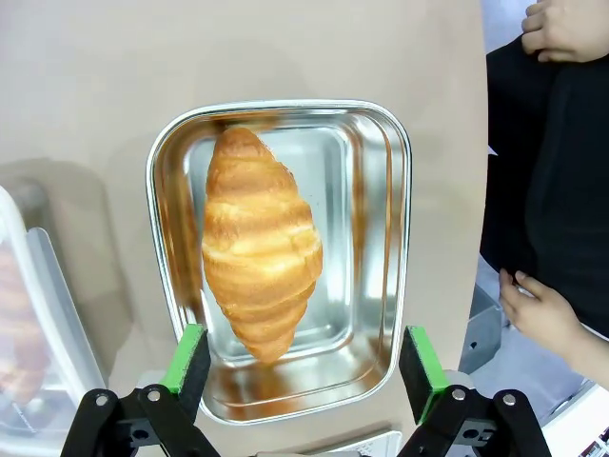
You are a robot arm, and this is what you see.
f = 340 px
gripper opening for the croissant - 65 millimeters
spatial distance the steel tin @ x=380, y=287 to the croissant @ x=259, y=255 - 80 millimeters
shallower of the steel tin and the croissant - the croissant
